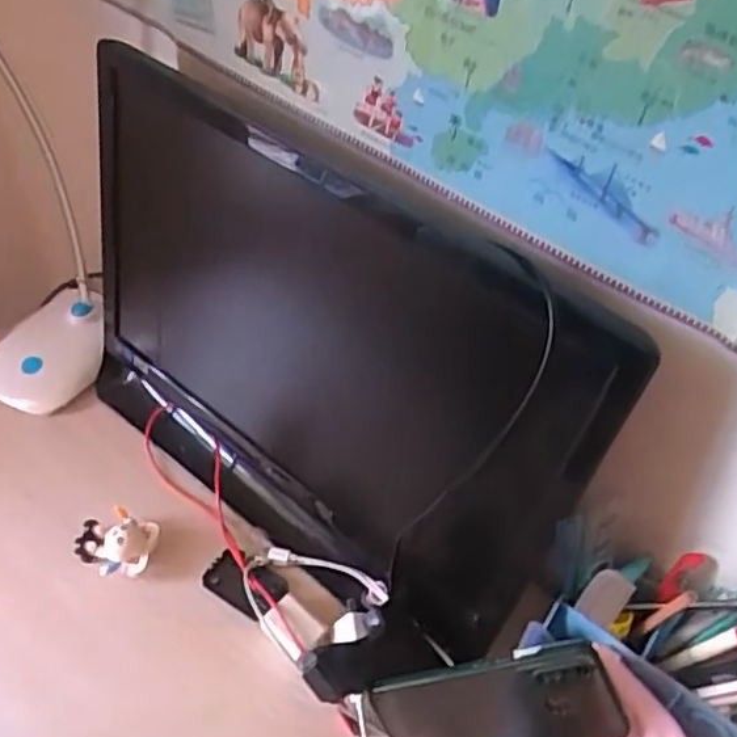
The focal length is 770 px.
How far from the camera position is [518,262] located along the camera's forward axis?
0.437 m

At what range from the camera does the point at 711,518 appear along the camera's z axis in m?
0.503

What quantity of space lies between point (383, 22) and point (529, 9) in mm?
92

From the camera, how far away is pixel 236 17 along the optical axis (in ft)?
1.577

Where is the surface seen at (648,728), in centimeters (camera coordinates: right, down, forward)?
(18.4, 23.6, 51.5)

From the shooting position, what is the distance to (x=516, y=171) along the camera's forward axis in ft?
1.404

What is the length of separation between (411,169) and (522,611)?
32.1cm

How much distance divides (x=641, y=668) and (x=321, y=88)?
43.8cm

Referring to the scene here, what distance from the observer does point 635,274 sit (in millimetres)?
420

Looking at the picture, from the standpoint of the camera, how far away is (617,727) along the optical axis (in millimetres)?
503

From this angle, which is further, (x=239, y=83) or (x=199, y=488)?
(x=199, y=488)

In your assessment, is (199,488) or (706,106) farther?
(199,488)

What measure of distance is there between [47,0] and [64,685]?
20.77 inches

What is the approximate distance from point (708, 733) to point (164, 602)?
410 mm

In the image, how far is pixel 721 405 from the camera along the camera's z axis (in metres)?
0.445

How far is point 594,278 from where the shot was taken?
431 mm

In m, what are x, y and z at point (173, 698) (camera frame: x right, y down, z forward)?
(-0.148, 0.250, 0.587)

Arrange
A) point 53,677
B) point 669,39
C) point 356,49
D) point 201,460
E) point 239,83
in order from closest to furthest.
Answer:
1. point 669,39
2. point 356,49
3. point 239,83
4. point 53,677
5. point 201,460

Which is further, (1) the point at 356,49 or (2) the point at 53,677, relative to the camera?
(2) the point at 53,677

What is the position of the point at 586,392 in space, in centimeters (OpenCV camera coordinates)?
(12.8, 1.4, 45.3)

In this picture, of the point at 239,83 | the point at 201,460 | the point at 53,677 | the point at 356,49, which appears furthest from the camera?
the point at 201,460

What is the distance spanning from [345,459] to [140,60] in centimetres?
38.2

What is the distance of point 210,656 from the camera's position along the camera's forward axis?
60.7 cm
